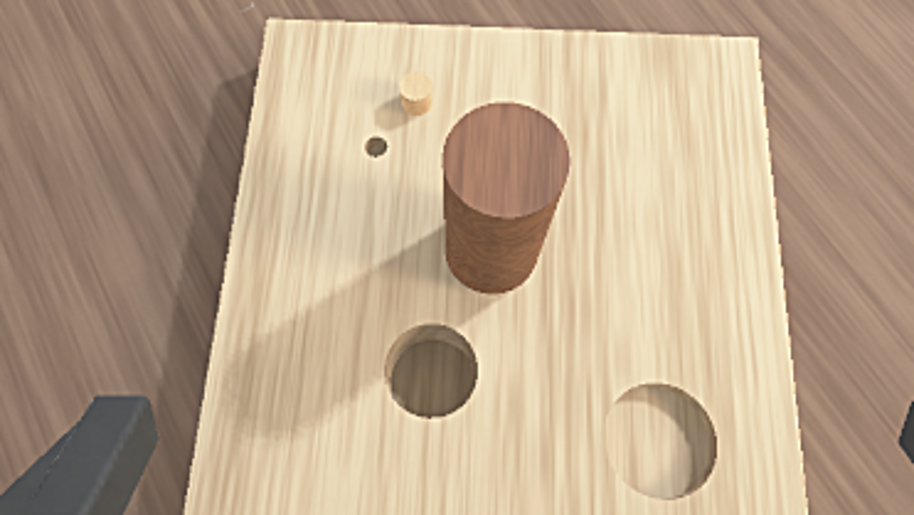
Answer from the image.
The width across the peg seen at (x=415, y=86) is 1 cm.
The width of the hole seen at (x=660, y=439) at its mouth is 3 cm.
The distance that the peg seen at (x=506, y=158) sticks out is 6 cm.
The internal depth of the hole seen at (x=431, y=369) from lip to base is 2 cm.
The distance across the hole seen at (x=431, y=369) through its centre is 2 cm.
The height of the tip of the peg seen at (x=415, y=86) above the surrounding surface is 1 cm.
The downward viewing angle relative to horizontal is 73 deg.
